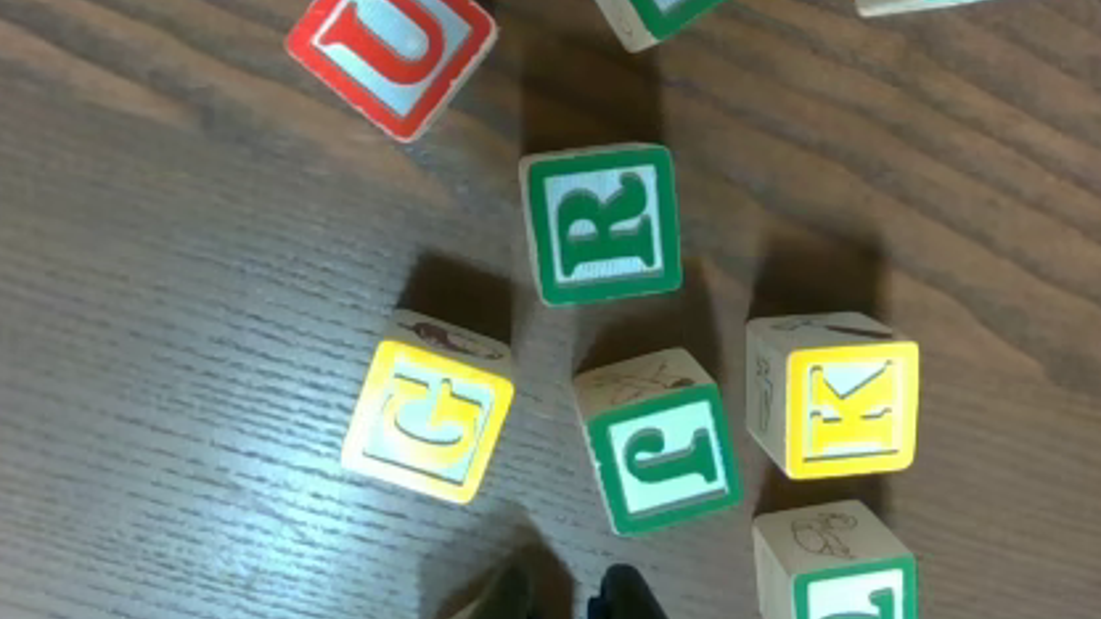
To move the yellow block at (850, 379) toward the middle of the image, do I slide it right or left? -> Left
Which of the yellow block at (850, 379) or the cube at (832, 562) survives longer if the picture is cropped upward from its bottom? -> The yellow block
